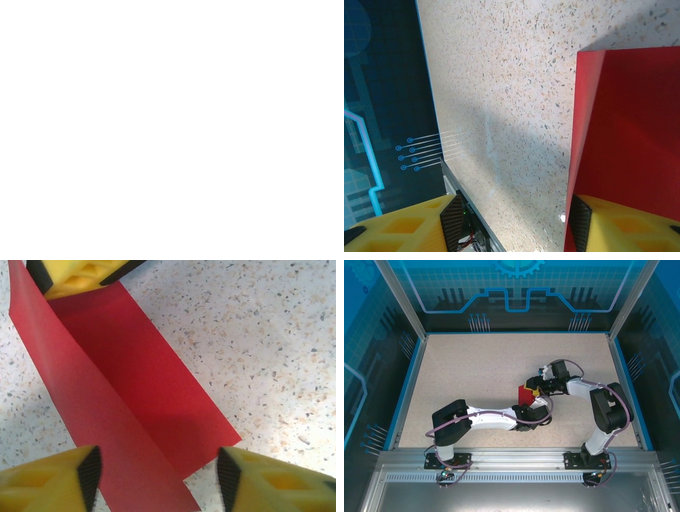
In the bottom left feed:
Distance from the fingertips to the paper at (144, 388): 6.3 centimeters.
